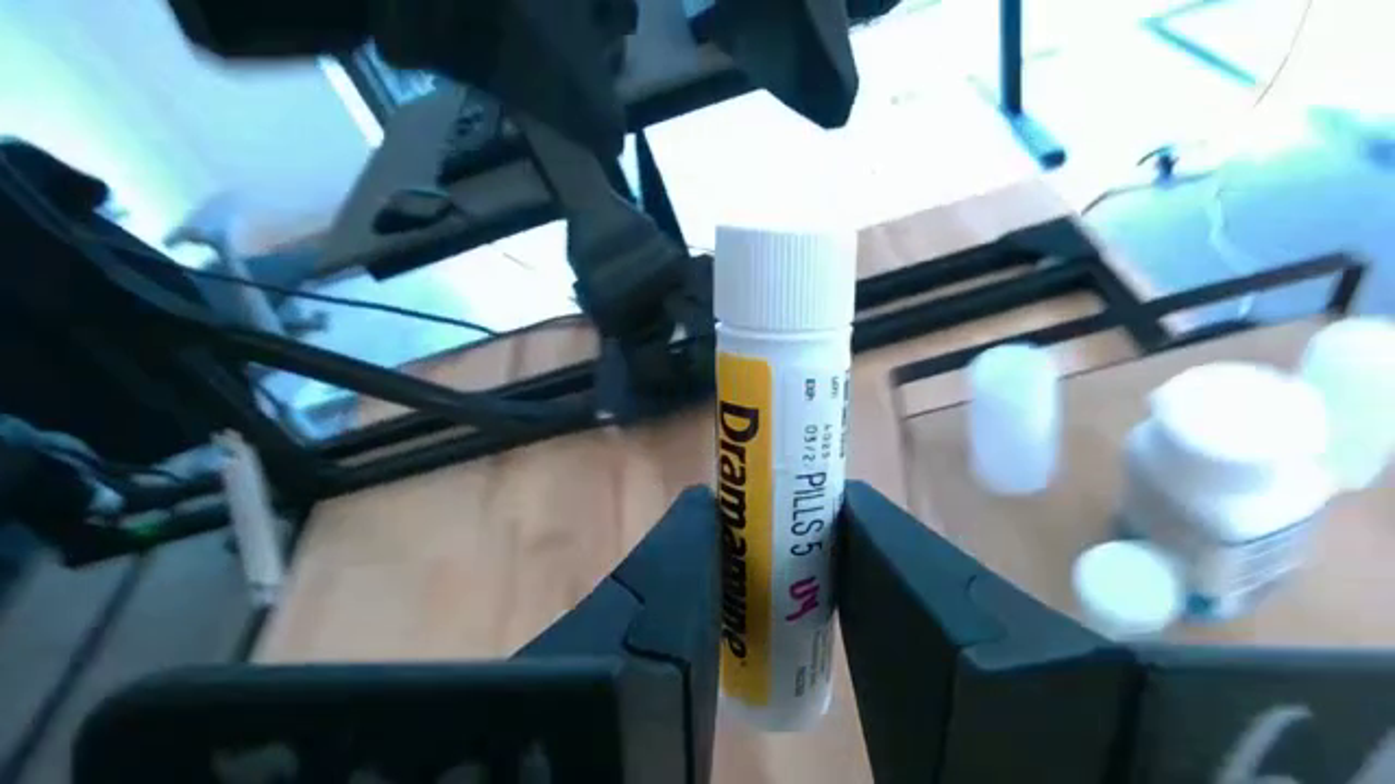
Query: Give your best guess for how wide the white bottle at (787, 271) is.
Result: 1.7 centimetres
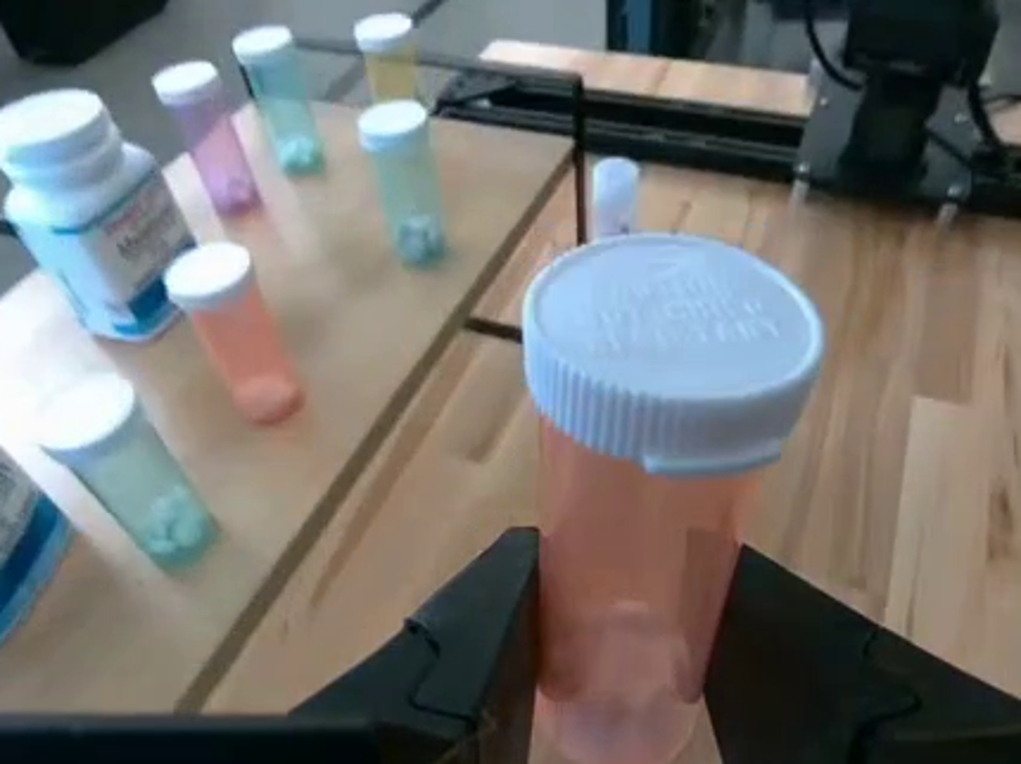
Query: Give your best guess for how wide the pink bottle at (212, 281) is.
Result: 2.3 centimetres
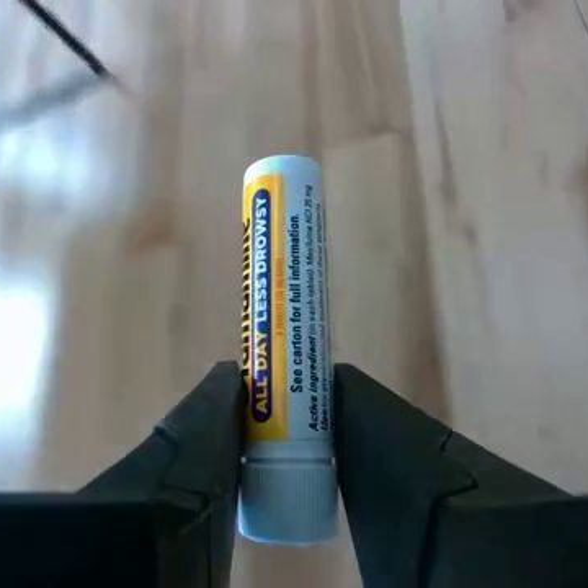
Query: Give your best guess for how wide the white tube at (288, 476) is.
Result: 1.6 centimetres
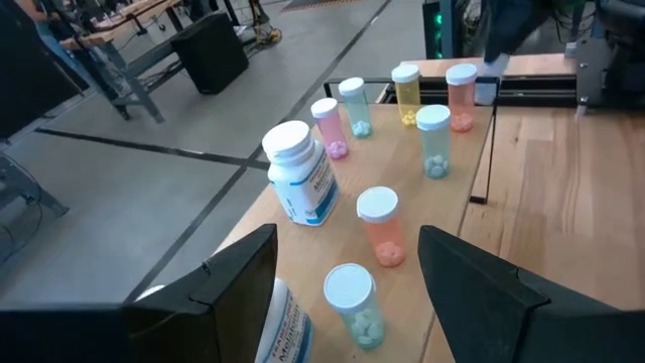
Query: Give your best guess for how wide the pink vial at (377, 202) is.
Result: 2.2 centimetres
